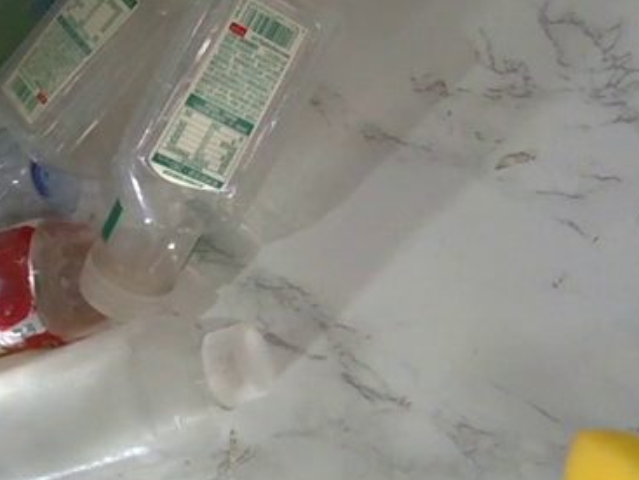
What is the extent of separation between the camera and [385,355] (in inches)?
11.35

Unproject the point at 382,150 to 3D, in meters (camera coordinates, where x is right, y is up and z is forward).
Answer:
(0.026, 0.038, 0.294)

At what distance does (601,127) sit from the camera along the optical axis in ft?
0.880

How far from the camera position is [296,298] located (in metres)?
0.302

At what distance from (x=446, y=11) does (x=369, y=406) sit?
6.58 inches

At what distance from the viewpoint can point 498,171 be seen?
27.9 centimetres

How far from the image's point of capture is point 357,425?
290 mm

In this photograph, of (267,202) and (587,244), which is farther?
(267,202)

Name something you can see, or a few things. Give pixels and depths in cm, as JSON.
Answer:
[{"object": "plastic bottles", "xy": [209, 108], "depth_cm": 24.4}]

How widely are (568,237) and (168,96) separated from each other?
0.521ft

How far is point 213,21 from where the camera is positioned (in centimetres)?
23.3

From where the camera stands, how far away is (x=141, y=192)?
265 millimetres

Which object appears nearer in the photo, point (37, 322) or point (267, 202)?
point (37, 322)

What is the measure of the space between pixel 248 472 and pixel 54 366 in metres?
0.096

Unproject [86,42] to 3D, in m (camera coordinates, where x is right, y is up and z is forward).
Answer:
(-0.098, 0.083, 0.274)

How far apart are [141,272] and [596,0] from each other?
0.695ft

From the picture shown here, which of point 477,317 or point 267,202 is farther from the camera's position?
point 267,202

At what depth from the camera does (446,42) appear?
0.288m
